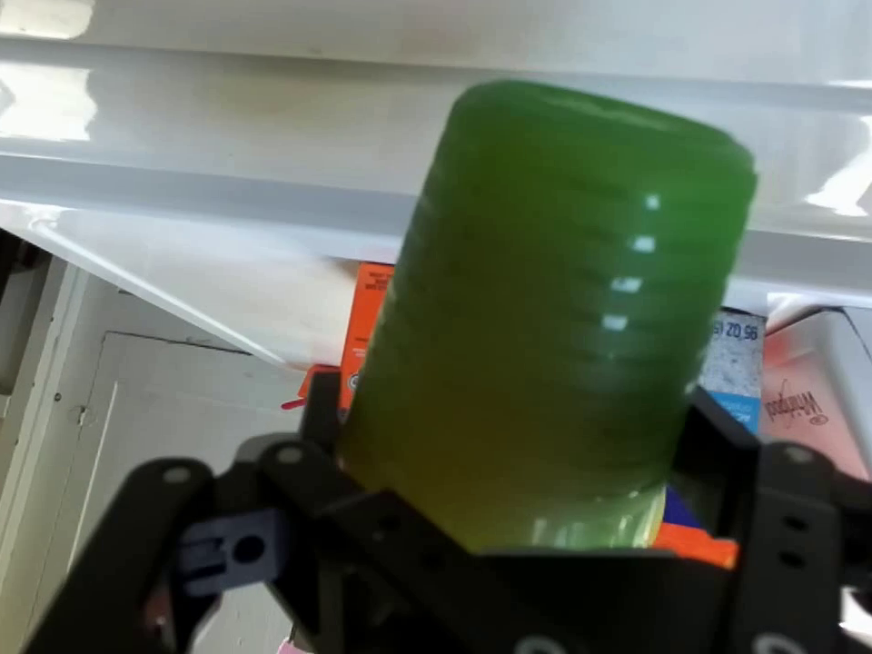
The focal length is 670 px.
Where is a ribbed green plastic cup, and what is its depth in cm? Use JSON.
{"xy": [536, 355], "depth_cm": 12.1}
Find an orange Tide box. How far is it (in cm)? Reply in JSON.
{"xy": [362, 298], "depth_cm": 38.6}
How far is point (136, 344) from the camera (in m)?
1.436
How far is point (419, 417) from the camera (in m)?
0.131
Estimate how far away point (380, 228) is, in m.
0.348
